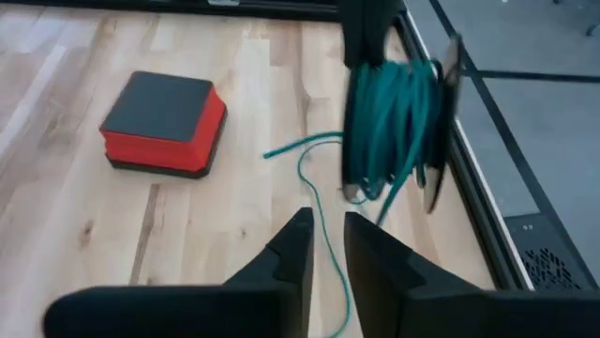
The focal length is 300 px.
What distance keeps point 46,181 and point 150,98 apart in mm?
142

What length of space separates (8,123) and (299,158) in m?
0.347

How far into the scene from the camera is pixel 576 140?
1.535 meters

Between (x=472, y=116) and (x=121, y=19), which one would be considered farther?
(x=472, y=116)

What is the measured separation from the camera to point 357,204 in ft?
1.128

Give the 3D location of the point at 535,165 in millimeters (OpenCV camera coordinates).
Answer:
(1105, -26, 1417)

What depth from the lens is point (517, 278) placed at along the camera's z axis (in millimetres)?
300

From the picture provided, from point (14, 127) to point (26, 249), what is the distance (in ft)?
0.539

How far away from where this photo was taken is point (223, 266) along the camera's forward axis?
295 millimetres

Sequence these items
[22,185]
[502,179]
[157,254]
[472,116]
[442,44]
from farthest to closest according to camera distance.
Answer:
[442,44], [472,116], [502,179], [22,185], [157,254]

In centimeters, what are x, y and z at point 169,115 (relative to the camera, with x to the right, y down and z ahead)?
(-13.9, -5.8, 31.8)

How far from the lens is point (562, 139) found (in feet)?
5.017

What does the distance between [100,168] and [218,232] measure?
0.157 meters

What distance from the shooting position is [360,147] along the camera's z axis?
112 mm

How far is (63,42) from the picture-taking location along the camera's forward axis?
0.439 m

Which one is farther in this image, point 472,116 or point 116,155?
point 472,116

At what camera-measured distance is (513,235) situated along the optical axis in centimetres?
54.6
